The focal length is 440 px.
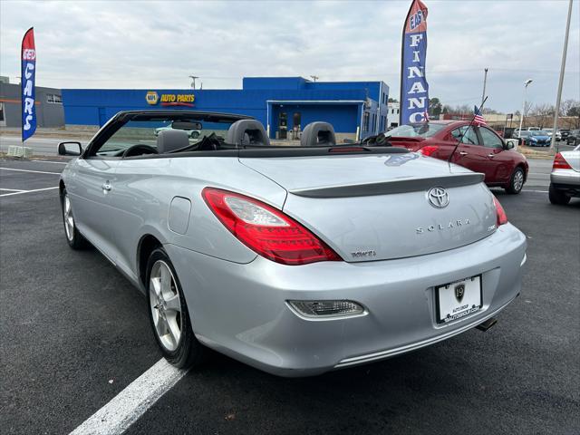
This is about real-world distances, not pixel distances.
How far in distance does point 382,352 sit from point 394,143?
6.25 m

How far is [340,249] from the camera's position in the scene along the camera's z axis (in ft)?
5.93

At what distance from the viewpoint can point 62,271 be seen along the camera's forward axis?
4090 mm

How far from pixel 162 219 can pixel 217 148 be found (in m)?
0.80

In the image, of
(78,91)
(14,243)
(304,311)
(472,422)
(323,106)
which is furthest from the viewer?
(78,91)

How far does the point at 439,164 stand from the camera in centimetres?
260

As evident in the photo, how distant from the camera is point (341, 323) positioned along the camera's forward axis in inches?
67.9

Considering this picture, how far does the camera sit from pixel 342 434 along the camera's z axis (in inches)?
78.1

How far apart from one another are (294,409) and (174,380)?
2.22ft

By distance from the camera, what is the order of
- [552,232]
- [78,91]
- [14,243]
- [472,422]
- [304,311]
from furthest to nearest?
[78,91]
[552,232]
[14,243]
[472,422]
[304,311]

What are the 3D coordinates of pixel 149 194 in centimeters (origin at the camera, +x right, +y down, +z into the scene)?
(-80, -13, 250)

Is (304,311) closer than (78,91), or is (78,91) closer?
(304,311)

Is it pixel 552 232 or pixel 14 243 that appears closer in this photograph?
pixel 14 243

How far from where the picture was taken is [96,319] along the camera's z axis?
3.11m

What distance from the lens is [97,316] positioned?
3.15 meters

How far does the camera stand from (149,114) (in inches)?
141

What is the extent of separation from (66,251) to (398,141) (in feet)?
18.3

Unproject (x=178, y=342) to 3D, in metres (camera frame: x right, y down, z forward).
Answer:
(-0.59, 0.67, 2.35)

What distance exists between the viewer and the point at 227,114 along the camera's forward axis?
4.09 m

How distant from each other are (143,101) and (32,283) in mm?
39410

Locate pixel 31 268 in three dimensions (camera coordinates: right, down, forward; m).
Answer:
(-2.45, 0.49, 4.16)

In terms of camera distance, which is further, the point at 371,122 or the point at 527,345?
the point at 371,122

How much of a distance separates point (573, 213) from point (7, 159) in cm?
1723
